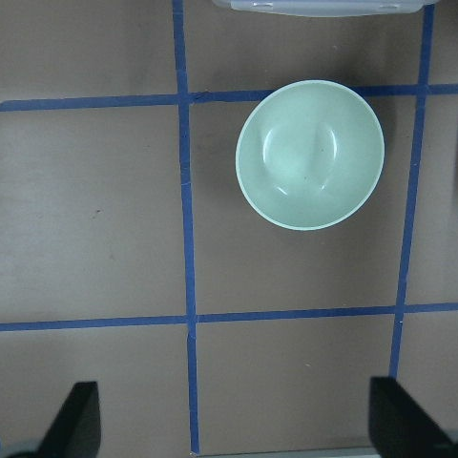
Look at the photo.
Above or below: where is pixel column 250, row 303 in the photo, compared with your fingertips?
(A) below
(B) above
B
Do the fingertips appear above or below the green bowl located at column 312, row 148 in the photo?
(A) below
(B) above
A
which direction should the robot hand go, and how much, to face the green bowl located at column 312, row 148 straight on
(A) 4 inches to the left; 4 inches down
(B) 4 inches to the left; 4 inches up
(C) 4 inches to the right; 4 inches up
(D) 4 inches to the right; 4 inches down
C
